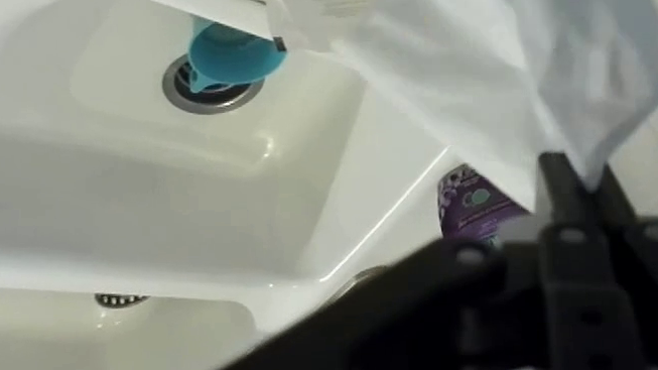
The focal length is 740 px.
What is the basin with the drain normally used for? It is normally used for washing things and draining away water.
Camera-to-sink located at (128,141) range? 0.904 metres.
Which of the spot at (94,321) or the spot at (174,103) is the shorter distance from the camera? The spot at (174,103).
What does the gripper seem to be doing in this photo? Holding a white sheet or bag
Please estimate how far the spot at (94,321) lies from the sink located at (128,141). 0.468 metres.
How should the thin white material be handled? Grip gently to avoid tearing
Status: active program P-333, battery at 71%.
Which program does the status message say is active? The active program is P-333.
